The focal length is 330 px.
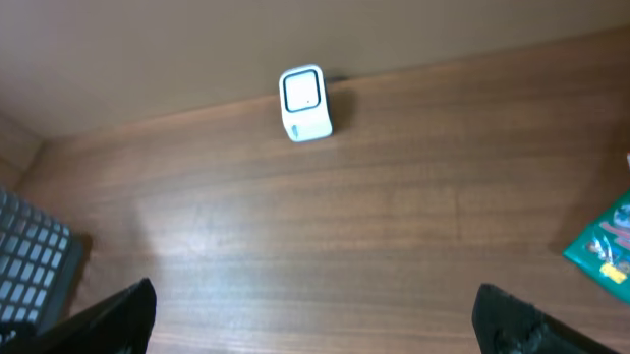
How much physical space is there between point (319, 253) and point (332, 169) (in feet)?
0.53

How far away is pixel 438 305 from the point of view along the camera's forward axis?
1.482 ft

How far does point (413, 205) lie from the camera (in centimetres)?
53.6

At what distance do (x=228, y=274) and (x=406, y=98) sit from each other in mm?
471

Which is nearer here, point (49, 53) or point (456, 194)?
point (456, 194)

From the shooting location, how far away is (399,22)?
60.8 cm

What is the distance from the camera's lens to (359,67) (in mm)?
703

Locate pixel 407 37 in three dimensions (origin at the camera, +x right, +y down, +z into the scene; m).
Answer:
(0.178, -0.270, 0.635)

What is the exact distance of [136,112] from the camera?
33.82 inches

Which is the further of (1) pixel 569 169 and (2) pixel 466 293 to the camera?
(1) pixel 569 169

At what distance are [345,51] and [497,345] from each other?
657 mm

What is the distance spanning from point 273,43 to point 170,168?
36.2cm

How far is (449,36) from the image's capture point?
2.062 feet

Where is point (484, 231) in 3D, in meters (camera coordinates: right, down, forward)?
(0.250, 0.080, 0.483)

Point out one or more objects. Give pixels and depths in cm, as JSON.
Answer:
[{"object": "white scanner", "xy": [305, 102], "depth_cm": 63.1}]

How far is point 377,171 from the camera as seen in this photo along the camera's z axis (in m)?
0.59

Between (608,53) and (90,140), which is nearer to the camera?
(608,53)

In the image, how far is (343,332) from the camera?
46.9cm
